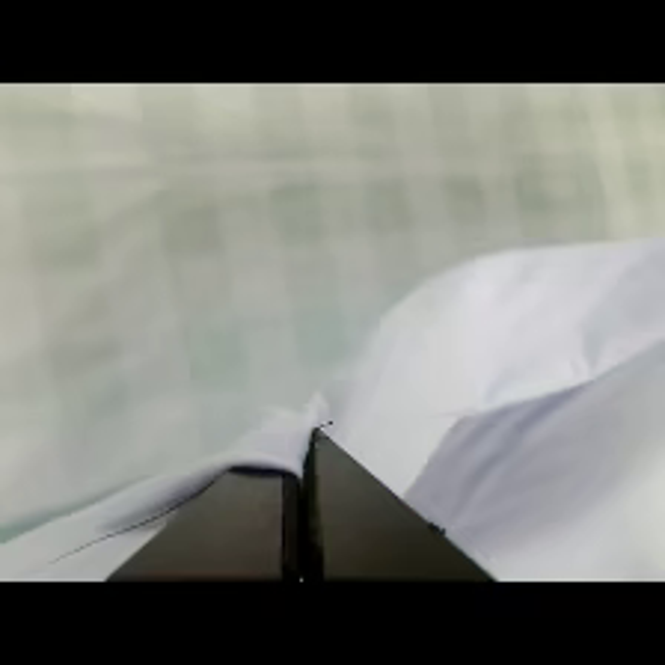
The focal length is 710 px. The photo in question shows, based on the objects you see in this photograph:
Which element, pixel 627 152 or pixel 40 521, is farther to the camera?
pixel 627 152

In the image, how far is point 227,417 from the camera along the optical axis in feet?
1.421

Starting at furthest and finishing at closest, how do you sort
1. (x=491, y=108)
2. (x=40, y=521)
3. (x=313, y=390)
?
(x=491, y=108)
(x=313, y=390)
(x=40, y=521)

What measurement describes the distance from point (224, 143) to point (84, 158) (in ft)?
0.295

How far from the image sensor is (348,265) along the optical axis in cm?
49.2

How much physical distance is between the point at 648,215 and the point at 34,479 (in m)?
0.595

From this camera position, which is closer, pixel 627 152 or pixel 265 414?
pixel 265 414

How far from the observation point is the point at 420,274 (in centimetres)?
52.5

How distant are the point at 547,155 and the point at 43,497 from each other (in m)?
0.484

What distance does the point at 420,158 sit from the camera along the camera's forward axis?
53.6 cm

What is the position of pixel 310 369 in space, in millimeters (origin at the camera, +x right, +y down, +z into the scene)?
(0, 17, 468)

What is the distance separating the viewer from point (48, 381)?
0.381 metres

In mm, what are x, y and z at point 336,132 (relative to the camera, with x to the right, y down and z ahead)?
(19, -148, 498)

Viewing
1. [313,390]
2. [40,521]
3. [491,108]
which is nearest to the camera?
[40,521]

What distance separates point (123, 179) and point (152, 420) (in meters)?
0.141

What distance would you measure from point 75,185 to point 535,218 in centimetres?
37.8

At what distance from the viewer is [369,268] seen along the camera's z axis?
502 mm

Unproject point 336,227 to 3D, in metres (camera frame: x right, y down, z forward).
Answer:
(0.019, -0.080, 0.490)

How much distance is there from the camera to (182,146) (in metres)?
0.436

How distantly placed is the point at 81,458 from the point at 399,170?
0.988ft

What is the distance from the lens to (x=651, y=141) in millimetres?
696

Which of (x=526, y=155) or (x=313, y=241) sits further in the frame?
(x=526, y=155)

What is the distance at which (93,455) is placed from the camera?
38.9 centimetres
